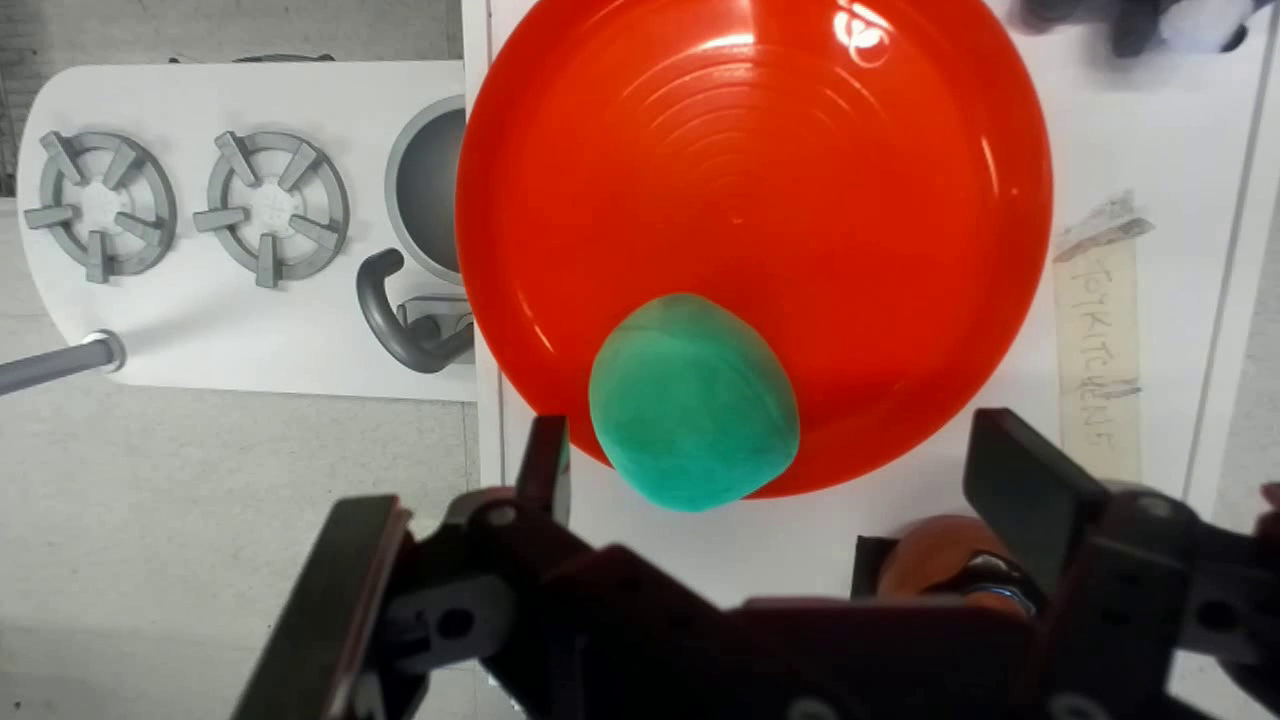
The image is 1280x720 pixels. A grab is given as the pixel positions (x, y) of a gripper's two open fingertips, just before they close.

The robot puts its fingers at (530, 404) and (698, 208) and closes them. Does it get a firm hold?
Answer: No

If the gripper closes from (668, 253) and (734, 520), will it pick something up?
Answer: Yes

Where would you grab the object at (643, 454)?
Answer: [[562, 358], [835, 427]]

